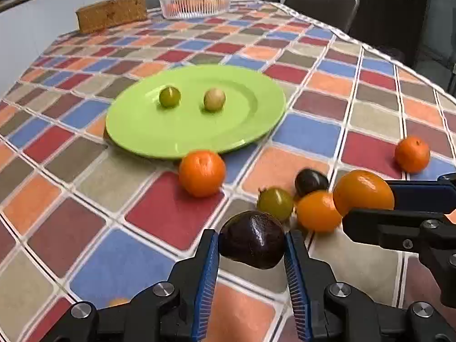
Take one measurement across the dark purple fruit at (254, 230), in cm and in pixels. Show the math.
Real span ≈ 2.4 cm
Opposite edges: (244, 264), (261, 211)
Span in pixels = sqrt((261 - 244)^2 + (264 - 211)^2) = 56 px
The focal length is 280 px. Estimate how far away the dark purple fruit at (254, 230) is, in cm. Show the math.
Distance = focal length * real span / span in pixels = 280 * 2.4 / 56 = 12.0 cm
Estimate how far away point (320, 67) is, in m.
0.469
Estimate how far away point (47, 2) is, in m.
1.287
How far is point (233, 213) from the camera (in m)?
0.229
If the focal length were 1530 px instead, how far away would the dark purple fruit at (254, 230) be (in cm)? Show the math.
Distance = focal length * real span / span in pixels = 1530 * 2.4 / 56 = 65.6 cm
